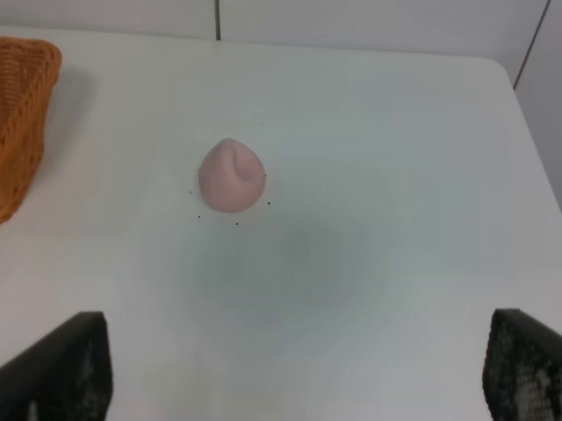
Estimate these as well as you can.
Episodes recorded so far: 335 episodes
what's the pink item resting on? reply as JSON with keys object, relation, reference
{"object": "pink item", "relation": "on", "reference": "white tabletop"}
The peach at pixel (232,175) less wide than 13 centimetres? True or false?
true
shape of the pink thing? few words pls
roundish with a small bump
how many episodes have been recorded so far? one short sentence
335 episodes have been recorded so far.
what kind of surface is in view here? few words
plain white tabletop
